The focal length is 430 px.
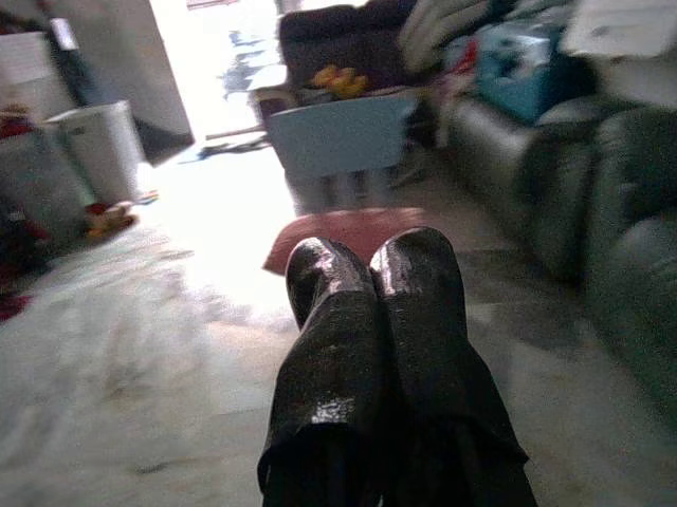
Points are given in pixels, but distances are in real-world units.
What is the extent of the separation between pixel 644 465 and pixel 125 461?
3.424 ft

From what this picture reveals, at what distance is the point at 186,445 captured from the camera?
3.071ft

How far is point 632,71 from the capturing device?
88.2cm

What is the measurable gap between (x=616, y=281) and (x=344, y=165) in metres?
0.637

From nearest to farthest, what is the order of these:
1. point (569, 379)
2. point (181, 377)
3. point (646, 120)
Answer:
point (646, 120) < point (569, 379) < point (181, 377)

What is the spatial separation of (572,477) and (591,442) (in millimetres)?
85

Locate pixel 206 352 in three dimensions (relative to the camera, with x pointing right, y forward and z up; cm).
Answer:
(-37.6, 118.9, -27.9)

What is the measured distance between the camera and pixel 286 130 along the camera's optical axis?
1.032 m

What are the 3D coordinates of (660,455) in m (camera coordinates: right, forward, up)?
(0.605, 0.824, -0.391)

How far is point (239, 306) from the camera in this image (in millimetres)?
1350

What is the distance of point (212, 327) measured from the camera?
4.196 ft

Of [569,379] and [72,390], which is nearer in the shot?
[569,379]

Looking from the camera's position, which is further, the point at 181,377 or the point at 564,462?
the point at 181,377

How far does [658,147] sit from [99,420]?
132.4 centimetres

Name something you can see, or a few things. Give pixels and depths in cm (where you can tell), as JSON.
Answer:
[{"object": "pillow", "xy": [345, 228], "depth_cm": 98.7}, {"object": "dark armchair", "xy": [327, 26]}]

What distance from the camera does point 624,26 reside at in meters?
0.819

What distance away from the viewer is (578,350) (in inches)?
39.74

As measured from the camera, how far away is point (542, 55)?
1.082m
